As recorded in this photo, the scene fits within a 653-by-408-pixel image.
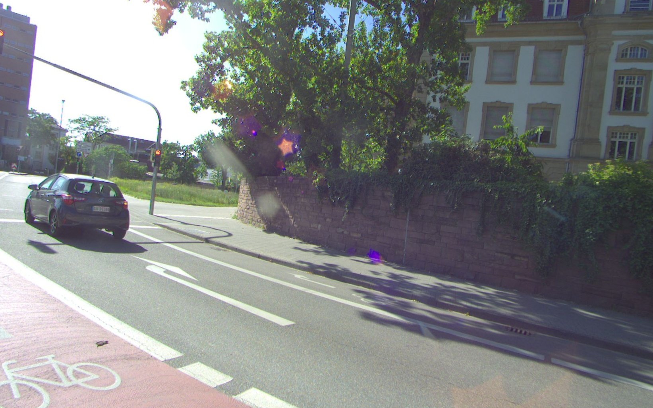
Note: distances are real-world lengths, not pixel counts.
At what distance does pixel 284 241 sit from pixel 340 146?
176 inches

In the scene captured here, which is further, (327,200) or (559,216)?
(327,200)

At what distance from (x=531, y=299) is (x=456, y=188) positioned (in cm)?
320

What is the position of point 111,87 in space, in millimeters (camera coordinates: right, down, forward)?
(-9432, -4925, 16895)

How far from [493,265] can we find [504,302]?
6.33 feet

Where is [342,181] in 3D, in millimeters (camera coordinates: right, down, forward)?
(522, -729, 13376)

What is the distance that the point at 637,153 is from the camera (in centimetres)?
2631

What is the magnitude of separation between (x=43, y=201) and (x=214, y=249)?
4576mm

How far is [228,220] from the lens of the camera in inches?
844

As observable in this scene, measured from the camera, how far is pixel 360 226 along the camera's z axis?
1275 cm

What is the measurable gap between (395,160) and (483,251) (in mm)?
9954

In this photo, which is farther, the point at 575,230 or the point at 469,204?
the point at 469,204

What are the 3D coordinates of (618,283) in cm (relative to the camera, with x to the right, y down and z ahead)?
(625, 164, 860)

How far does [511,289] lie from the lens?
970cm

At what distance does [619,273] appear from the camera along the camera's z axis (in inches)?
339

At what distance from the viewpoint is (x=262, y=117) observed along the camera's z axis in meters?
18.2

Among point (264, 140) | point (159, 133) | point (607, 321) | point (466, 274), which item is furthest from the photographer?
point (159, 133)

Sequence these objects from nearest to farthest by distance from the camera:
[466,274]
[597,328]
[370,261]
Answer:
[597,328] < [466,274] < [370,261]

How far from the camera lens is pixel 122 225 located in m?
9.95

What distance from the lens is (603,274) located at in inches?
344

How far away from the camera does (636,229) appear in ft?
27.3

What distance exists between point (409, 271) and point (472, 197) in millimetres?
2516

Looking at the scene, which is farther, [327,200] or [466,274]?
[327,200]
